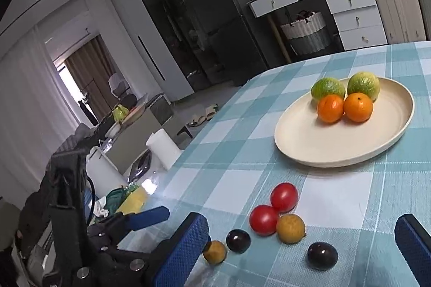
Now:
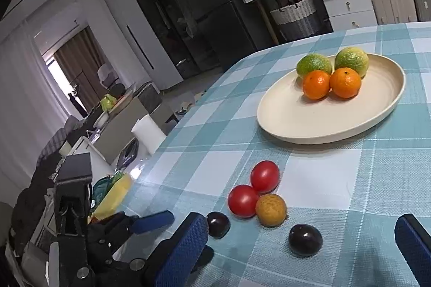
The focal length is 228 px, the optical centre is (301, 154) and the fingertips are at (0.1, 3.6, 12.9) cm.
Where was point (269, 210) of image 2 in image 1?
[289, 229]
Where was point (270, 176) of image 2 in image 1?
[289, 197]
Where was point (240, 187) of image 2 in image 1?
[261, 207]
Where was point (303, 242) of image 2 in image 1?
[320, 258]
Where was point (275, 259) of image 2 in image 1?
[294, 273]
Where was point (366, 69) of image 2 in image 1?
[377, 93]
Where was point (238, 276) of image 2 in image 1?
out of view
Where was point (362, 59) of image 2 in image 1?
[374, 84]
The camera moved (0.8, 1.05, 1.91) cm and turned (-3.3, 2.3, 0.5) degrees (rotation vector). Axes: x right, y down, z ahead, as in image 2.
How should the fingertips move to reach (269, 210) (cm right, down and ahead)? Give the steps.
Same point in image 1: (289, 229)
Lens distortion: small
Corrected for the turn = (289, 229) rotated by (3.3, -2.3, -0.5) degrees = (281, 215)
Parallax in x = 281 - 269 = 12 px
Pixels from centre = 281 - 301 = -20 px
Depth = (focal length × move right - pixels from centre × move ahead) / parallax = (228 × 0.8 - (-20) × 1.91) / 12 = (182.4 - (-38.2)) / 12 = 220.6 / 12 = 18.4 cm
Right of the camera ≈ -2.7 cm
Down from the camera ≈ 4.7 cm
From the fingertips = (right, down, depth) - fingertips = (-2.7, 4.7, 18.4) - (0.1, 3.6, 12.9) = (-2.8, 1.1, 5.5) cm
Between the fingers? no
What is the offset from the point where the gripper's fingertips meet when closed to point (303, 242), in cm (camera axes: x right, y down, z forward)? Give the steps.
Same point in image 1: (320, 258)
Lens distortion: small
Corrected for the turn = (320, 258) rotated by (3.3, -2.3, -0.5) degrees = (311, 242)
Parallax in x = 311 - 303 = 8 px, too small to triangulate
Depth by eye ≈ 15.6 cm
Right of the camera ≈ 0.1 cm
Down from the camera ≈ 6.4 cm
From the fingertips = (right, down, depth) - fingertips = (0.1, 6.4, 15.6) - (0.1, 3.6, 12.9) = (0.0, 2.8, 2.7) cm
Between the fingers? no
